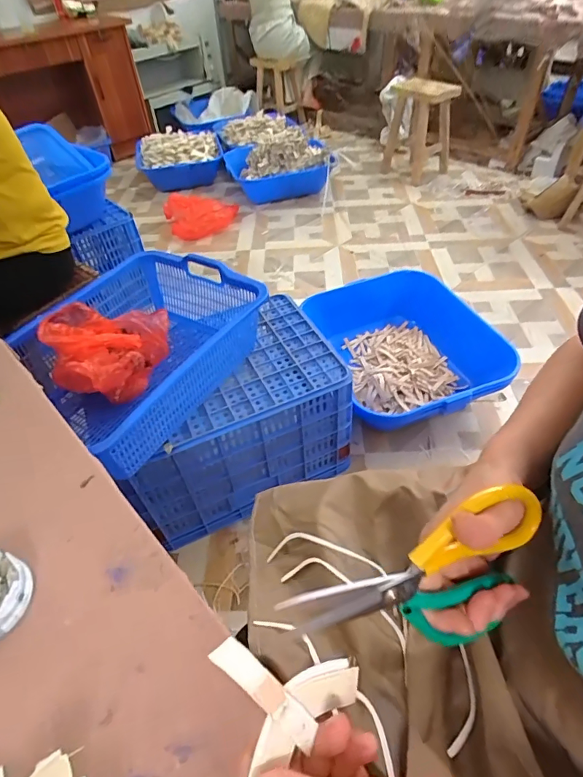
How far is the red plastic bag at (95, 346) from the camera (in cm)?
92.8
